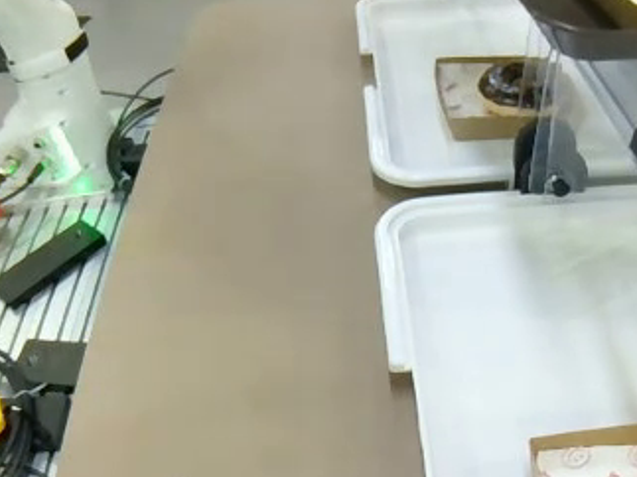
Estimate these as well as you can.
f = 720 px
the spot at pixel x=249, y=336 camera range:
540 millimeters.
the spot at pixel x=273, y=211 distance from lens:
654 millimeters.
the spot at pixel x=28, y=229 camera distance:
934 millimeters.
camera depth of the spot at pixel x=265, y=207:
659 millimeters.
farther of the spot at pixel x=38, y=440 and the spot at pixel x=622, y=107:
The spot at pixel x=38, y=440.
